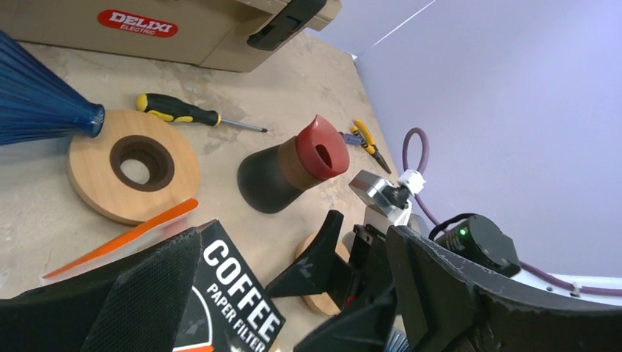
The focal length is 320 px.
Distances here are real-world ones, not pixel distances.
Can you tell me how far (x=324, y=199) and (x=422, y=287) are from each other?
455mm

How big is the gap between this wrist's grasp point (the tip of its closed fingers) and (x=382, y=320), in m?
0.174

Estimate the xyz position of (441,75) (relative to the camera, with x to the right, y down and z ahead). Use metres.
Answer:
(0.334, -0.274, 0.835)

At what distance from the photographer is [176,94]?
40.4 cm

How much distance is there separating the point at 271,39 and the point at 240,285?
29.3cm

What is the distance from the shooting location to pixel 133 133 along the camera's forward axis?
0.314 metres

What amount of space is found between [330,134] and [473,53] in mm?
604

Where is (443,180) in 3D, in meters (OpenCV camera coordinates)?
(0.337, 0.005, 0.831)

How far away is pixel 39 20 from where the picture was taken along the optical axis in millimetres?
273

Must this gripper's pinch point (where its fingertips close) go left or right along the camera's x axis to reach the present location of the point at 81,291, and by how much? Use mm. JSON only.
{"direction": "left", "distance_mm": 46}

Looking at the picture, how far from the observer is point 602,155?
63.3 cm

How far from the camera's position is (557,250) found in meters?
0.680

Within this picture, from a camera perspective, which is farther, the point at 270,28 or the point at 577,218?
the point at 577,218

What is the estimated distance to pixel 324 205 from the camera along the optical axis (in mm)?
552

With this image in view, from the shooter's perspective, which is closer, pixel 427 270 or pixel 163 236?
pixel 427 270

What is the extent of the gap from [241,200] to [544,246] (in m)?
0.678

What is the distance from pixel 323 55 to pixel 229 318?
2.211 feet

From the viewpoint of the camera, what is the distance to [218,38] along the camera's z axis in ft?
1.300

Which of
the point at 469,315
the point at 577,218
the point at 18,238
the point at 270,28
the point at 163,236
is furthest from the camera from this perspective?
the point at 577,218

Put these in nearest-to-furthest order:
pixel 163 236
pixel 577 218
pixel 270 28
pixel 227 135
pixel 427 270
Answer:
1. pixel 427 270
2. pixel 163 236
3. pixel 270 28
4. pixel 227 135
5. pixel 577 218

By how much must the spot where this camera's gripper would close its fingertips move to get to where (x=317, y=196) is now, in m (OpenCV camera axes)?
(0.010, 0.007, 0.400)

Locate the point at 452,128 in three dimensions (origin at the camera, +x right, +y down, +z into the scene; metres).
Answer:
(0.355, -0.130, 0.817)

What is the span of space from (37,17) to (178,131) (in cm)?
14.8

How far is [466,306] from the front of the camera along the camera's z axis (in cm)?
7.6

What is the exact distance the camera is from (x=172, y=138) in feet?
1.137

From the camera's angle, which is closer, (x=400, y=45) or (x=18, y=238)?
(x=18, y=238)

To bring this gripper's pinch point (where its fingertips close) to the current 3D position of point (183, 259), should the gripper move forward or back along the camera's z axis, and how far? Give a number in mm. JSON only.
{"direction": "back", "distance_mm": 27}
